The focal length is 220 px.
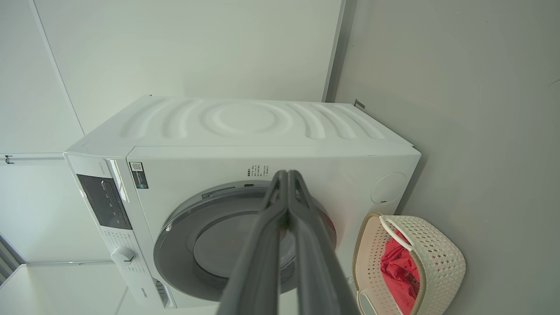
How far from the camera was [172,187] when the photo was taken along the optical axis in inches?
15.41

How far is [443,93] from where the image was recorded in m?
0.464

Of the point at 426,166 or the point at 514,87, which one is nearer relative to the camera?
the point at 514,87

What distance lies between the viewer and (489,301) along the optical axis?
0.354 m

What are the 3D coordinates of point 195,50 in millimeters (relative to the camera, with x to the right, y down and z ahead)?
(-331, -493, 830)

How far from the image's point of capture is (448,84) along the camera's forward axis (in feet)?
1.483

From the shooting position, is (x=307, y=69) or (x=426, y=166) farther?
(x=307, y=69)

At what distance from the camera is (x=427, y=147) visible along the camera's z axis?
20.17 inches

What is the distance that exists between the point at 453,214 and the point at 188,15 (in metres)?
1.030

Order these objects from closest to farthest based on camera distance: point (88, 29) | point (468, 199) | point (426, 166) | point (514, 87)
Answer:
point (514, 87) < point (468, 199) < point (426, 166) < point (88, 29)

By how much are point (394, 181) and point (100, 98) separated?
1131 mm

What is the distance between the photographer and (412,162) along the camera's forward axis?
482mm

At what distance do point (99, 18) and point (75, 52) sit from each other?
165 mm

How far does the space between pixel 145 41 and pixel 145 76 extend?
13.0 centimetres

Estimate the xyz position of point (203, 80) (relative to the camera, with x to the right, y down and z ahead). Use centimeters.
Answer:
(-31.8, -39.7, 88.9)

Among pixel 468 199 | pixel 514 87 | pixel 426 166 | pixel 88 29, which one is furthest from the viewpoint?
pixel 88 29

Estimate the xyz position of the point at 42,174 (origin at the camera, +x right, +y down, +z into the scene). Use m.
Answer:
(-1.086, 0.000, 0.924)

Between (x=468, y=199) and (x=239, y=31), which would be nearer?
(x=468, y=199)

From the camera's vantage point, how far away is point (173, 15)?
75.7cm

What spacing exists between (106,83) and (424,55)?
1.109 metres

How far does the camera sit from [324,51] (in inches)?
33.76

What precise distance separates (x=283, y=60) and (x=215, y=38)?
0.908ft

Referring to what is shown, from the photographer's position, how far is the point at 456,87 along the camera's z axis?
1.412 ft
